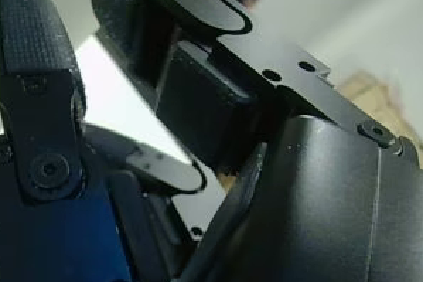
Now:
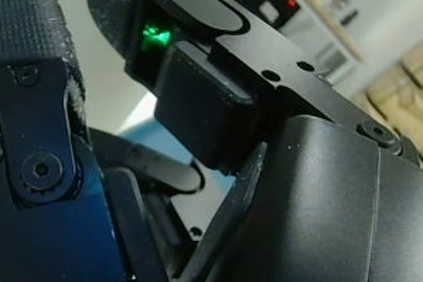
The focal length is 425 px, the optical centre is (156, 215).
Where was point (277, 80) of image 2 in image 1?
on the gripper
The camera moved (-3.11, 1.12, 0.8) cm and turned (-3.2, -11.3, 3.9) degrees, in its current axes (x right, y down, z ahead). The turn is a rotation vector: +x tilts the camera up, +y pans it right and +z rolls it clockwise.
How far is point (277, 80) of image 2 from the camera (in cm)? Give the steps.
Same point in image 1: it moves with the camera, so can't triangulate
Estimated depth ≈ 9.4 cm
